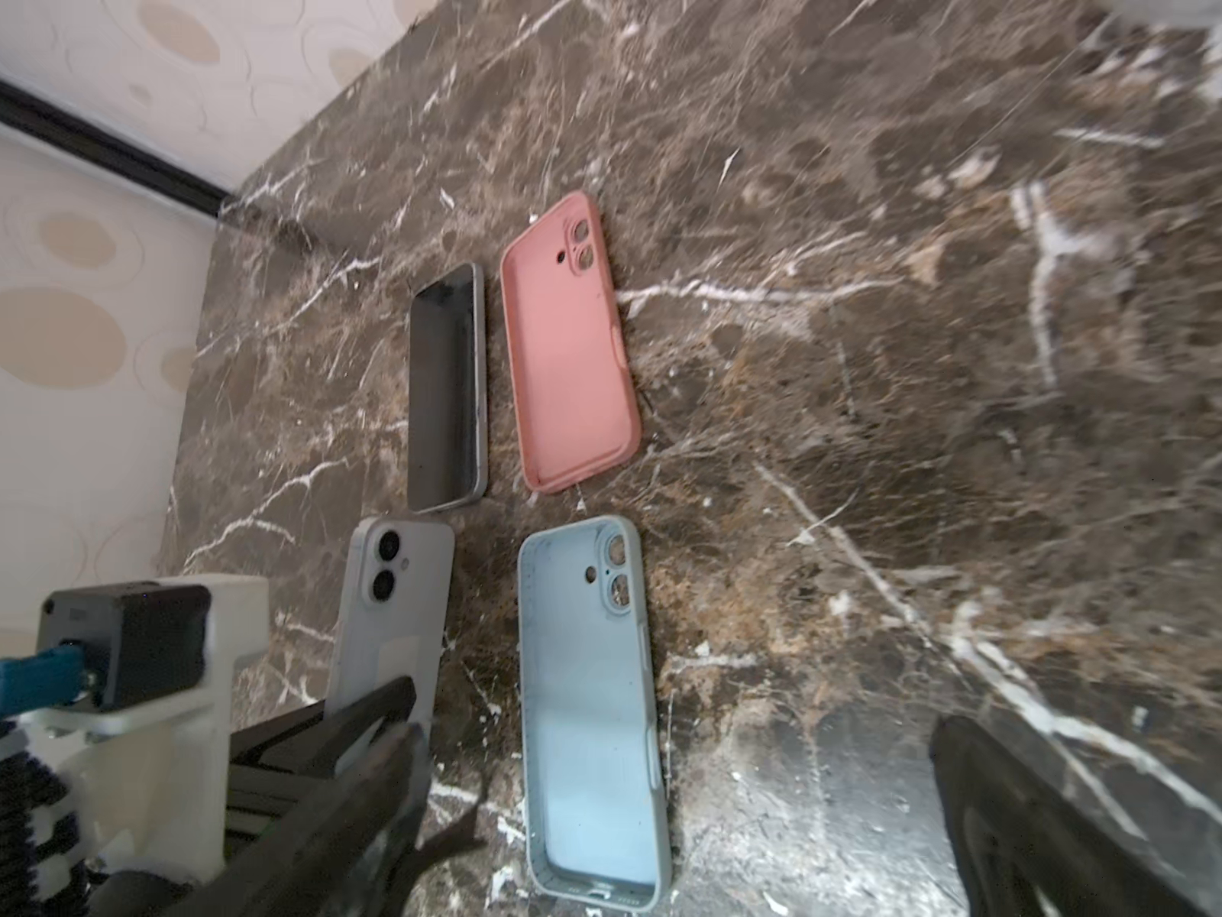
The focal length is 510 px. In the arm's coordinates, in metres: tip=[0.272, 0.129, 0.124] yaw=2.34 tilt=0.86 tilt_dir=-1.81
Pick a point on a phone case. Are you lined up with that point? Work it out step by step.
Phone case: pixel (589, 727)
Spot straight below the gripper: (840, 663)
Error right in the image ≈ -0.117 m
Error up in the image ≈ -0.034 m
Image right, in the arm's axes = (cos(yaw), sin(yaw)) = (cos(2.34), sin(2.34)) = (-0.696, 0.718)
Image up, in the arm's axes = (-sin(yaw), cos(yaw)) = (-0.718, -0.696)
Move = error right × image right + error up × image up = -0.117 × (-0.696, 0.718) + (-0.034) × (-0.718, -0.696) = (0.106, -0.060) m
Goal = tip + move = (0.272, 0.129) + (0.106, -0.060) = (0.378, 0.069) m
Length of the move = √(0.106² + (-0.060)²) = 0.122 m
Lined up (within 0.02 m)? 0.122 ≥ 0.02, so no
